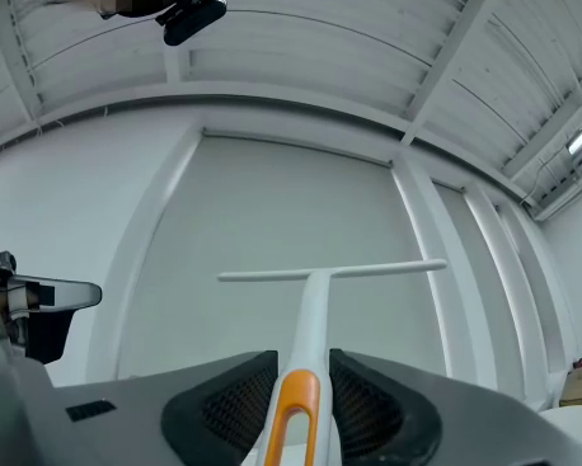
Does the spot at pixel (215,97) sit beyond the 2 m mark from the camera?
no
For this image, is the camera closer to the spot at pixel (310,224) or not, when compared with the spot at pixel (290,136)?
yes
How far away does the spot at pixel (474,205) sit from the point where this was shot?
about 1.45 m
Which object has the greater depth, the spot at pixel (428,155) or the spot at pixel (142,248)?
the spot at pixel (428,155)
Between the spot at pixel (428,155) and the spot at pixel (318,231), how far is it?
about 1.37 m
